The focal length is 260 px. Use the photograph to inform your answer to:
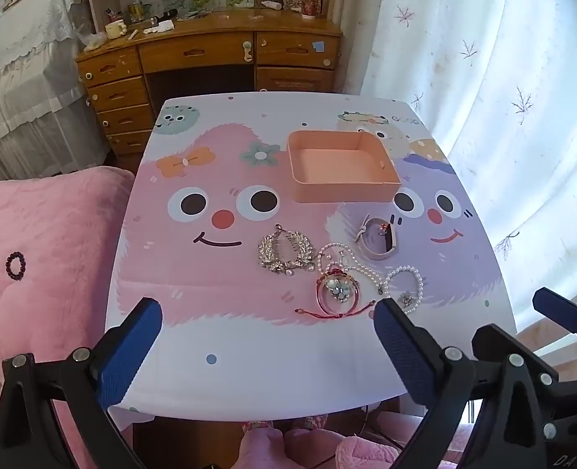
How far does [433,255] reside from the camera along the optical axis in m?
0.380

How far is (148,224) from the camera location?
365 mm

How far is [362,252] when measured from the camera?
1.226 ft

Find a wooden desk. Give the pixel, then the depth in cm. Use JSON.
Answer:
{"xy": [209, 54], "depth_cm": 85.0}

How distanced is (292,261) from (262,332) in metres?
0.106

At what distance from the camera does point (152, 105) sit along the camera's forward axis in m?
1.021

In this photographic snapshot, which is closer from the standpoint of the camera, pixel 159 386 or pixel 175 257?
pixel 159 386

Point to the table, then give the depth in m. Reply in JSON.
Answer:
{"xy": [234, 360], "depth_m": 0.283}

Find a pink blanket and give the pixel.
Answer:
(35, 251)

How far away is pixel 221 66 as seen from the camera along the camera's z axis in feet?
3.099

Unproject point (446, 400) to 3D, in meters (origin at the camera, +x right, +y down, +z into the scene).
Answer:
(0.045, 0.046, 0.051)

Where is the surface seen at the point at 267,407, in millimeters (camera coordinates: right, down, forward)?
(-21, 206, 257)

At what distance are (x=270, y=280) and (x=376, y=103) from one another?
1.821 feet

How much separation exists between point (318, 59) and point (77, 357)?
115.6 centimetres

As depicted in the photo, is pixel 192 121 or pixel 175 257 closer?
pixel 175 257

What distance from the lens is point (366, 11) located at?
0.573m

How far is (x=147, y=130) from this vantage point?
1126 millimetres

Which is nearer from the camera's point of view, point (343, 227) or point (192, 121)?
point (343, 227)

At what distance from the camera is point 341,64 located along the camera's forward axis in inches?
35.14

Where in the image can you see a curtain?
[507, 83]

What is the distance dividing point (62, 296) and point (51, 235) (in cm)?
18.9
